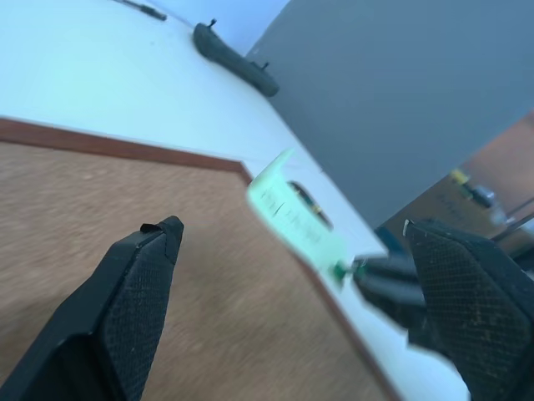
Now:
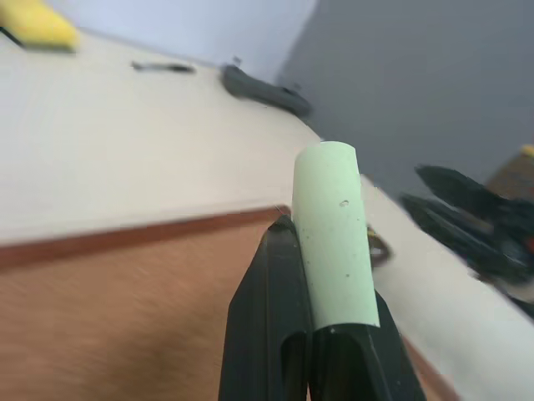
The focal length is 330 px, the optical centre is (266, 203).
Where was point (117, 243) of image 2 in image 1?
[61, 143]
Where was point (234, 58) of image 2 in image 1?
[211, 21]
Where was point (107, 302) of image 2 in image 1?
[42, 193]
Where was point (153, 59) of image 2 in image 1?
out of view
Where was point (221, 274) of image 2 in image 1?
[170, 202]
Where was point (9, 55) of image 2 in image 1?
out of view
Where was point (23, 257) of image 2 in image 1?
out of view
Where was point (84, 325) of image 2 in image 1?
[12, 208]
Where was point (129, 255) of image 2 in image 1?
[74, 158]
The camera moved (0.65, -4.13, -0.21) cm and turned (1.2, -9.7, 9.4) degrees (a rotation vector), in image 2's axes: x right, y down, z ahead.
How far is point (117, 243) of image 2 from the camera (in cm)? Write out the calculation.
Match in image 1: (61, 143)
Lens distortion: small
With the camera's turn undone = (61, 143) rotated by (-1.2, 9.7, -9.4) degrees = (126, 182)
Disparity in y = 182 − 243 = -61 px
Pixels from centre = 182 − 203 = -21 px
Depth = (focal length × move down − pixels from centre × move ahead) ÷ disparity = (330 × (-4.13) − (-21) × (-0.21)) ÷ (-61) = (-1362.9 − 4.41) ÷ (-61) = -1367.31 ÷ (-61) = 22.4 cm
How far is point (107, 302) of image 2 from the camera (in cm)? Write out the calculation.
Match in image 1: (42, 193)
Lens distortion: small
With the camera's turn undone = (42, 193) rotated by (-1.2, 9.7, -9.4) degrees = (117, 230)
Disparity in y = 230 − 302 = -72 px
Pixels from centre = 230 − 203 = 27 px
Depth = (focal length × move down − pixels from centre × move ahead) ÷ disparity = (330 × (-4.13) − 27 × (-0.21)) ÷ (-72) = (-1362.9 − (-5.67)) ÷ (-72) = -1357.23 ÷ (-72) = 18.9 cm
